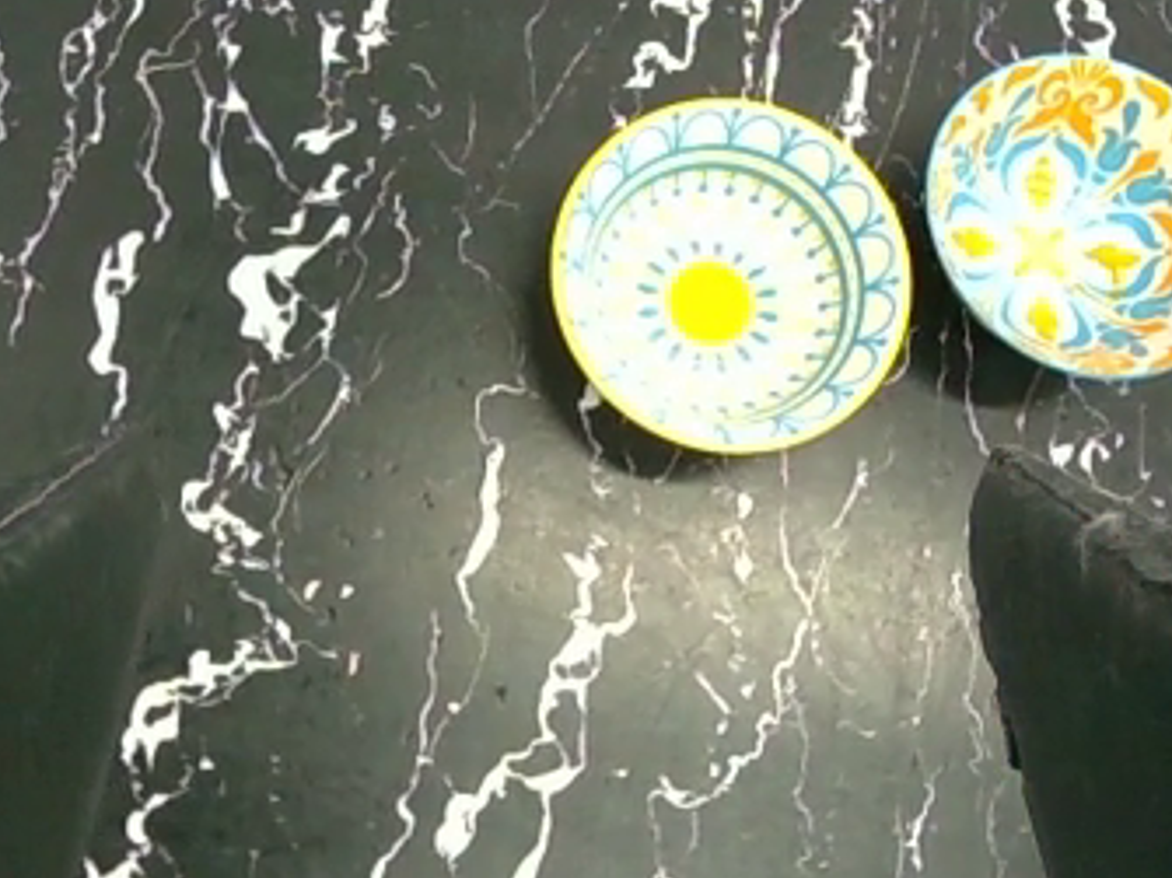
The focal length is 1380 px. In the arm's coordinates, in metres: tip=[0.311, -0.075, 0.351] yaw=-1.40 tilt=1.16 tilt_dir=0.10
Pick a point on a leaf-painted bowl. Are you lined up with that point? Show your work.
Leaf-painted bowl: pixel (729, 274)
Spot straight below the gripper: (429, 619)
Offset right in the picture ≈ 0.106 m
Offset up in the picture ≈ 0.124 m
Picture right, in the arm's axes = (cos(yaw), sin(yaw)) = (cos(-1.40), sin(-1.40)) = (0.170, -0.985)
Picture up, in the arm's axes = (-sin(yaw), cos(yaw)) = (0.985, 0.170)
Move = offset right · picture right + offset up · picture up = 0.106 · (0.170, -0.985) + 0.124 · (0.985, 0.170) = (0.140, -0.083) m
New position = tip + move = (0.311, -0.075) + (0.140, -0.083) = (0.451, -0.158) m
Length of the move = √(0.140² + (-0.083)²) = 0.163 m
Lined up (within 0.02 m)? 0.163 ≥ 0.02, so no
